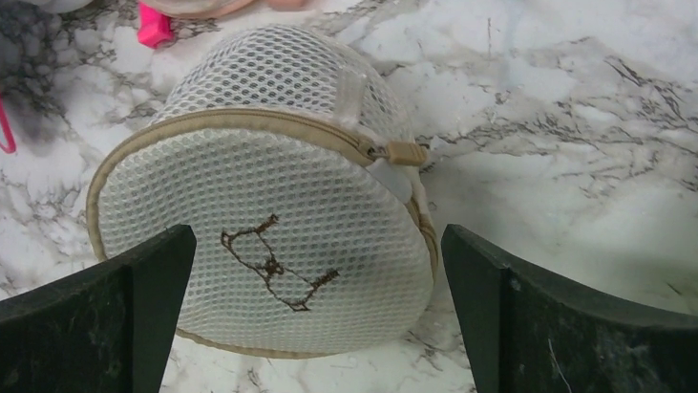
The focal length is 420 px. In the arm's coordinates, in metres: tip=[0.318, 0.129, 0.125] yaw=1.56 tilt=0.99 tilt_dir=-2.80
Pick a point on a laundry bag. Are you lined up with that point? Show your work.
Laundry bag: at (273, 159)
Spot straight below the gripper: (341, 227)
Offset right in the picture ≈ -0.016 m
Offset up in the picture ≈ 0.026 m
Picture right, in the arm's axes = (cos(yaw), sin(yaw)) = (cos(1.56), sin(1.56)) = (0.011, 1.000)
Picture up, in the arm's axes = (-sin(yaw), cos(yaw)) = (-1.000, 0.011)
Move = offset right × picture right + offset up × picture up = -0.016 × (0.011, 1.000) + 0.026 × (-1.000, 0.011) = (-0.026, -0.016) m
Target = tip + move = (0.318, 0.129) + (-0.026, -0.016) = (0.292, 0.113) m
Distance to move = √((-0.026)² + (-0.016)²) = 0.031 m
Lined up (within 0.02 m)? 0.031 ≥ 0.02, so no
